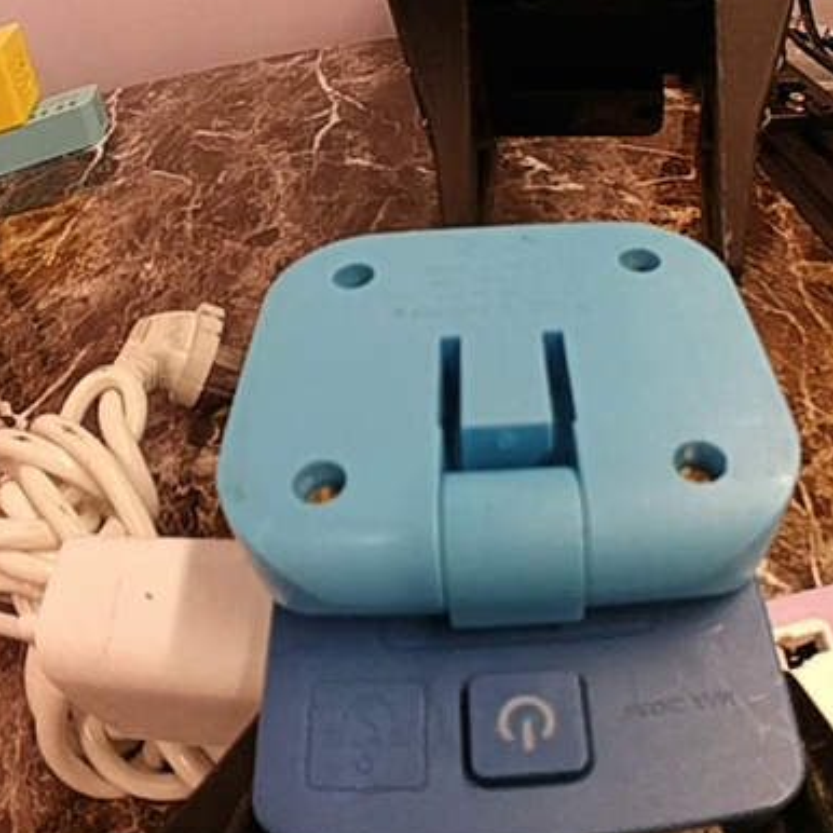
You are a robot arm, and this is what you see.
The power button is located 2.9cm from the end effector's fingertips.
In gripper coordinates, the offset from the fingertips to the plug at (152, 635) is 4.9cm left, 1.0cm up and 0.7cm forward.
